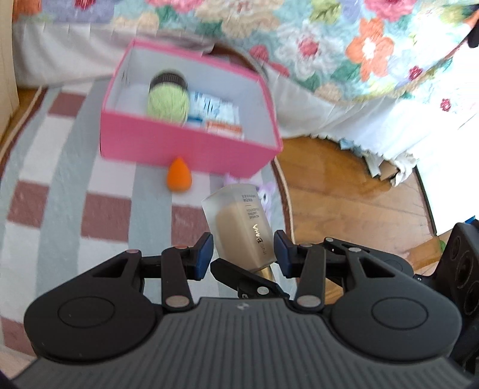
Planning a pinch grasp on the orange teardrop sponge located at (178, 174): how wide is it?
1.5 inches
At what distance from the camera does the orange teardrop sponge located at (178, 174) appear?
12.7 inches
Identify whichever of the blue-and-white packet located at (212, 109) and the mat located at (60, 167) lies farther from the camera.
the blue-and-white packet
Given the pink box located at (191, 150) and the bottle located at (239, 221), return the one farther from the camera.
the pink box
